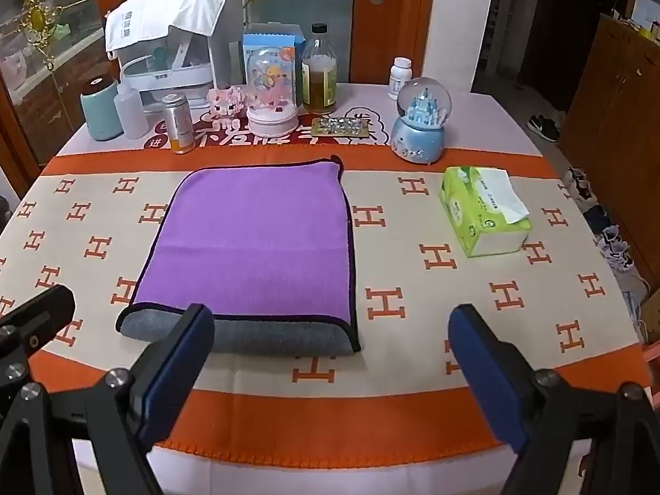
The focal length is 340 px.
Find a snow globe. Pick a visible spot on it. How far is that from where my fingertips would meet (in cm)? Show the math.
Where the fingertips would meet: pixel (333, 307), depth ≈ 12.9 cm
Snow globe: pixel (423, 99), depth ≈ 54.8 cm
Forward = object depth - fingertip depth = 54.8 - 12.9 = 41.9 cm
Right of the fingertips ≈ 15.9 cm
Down from the fingertips ≈ -23.5 cm
Total distance = √(forward² + right² + down²) = √(41.9² + 15.9² + (-23.5)²) = 50.6 cm
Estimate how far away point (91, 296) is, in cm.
38.5
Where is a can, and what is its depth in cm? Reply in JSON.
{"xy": [180, 129], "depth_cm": 58.2}
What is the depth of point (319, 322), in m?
0.367
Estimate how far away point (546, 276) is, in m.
0.432
